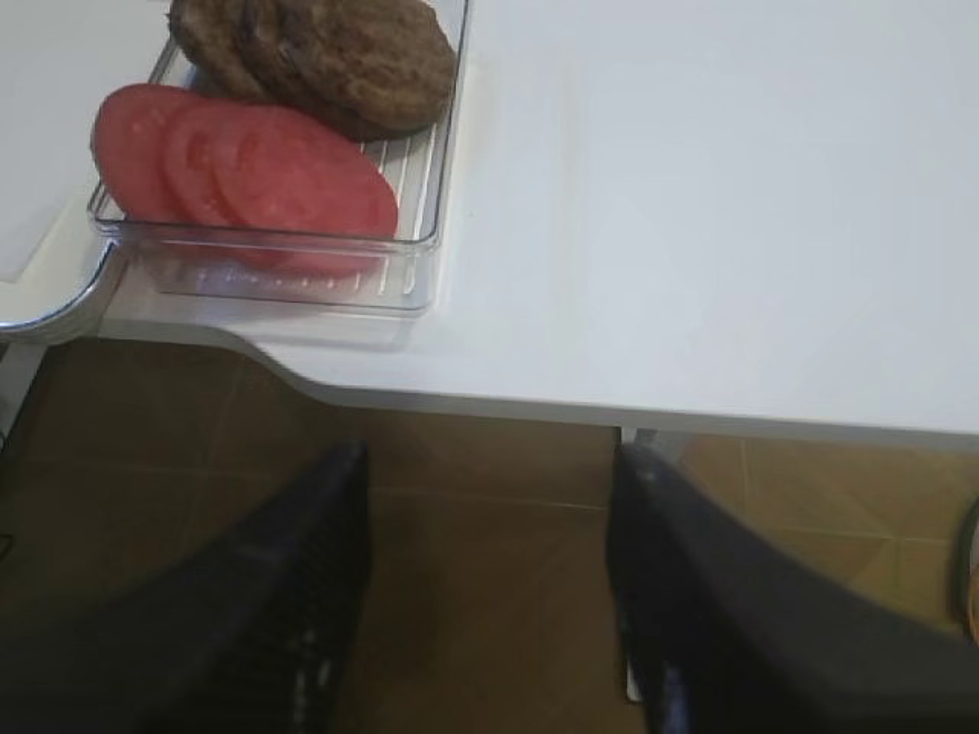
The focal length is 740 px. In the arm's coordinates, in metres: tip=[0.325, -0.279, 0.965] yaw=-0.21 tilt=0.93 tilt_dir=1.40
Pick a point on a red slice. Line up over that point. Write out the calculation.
Red slice: at (133, 115)
Where the gripper would land: (505, 657)
Offset right in the image ~ -0.144 m
Offset up in the image ~ 0.188 m
Image right, in the arm's axes = (cos(yaw), sin(yaw)) = (cos(-0.21), sin(-0.21)) = (0.978, -0.208)
Image up, in the arm's axes = (-sin(yaw), cos(yaw)) = (0.208, 0.978)
Move = offset right * image right + offset up * image up = -0.144 * (0.978, -0.208) + 0.188 * (0.208, 0.978) = (-0.102, 0.214) m
New position = tip + move = (0.325, -0.279) + (-0.102, 0.214) = (0.223, -0.065) m
Length of the move = sqrt((-0.102)**2 + 0.214**2) = 0.237 m
Lined up before moving (within 0.02 m)? 0.237 >= 0.02, so no
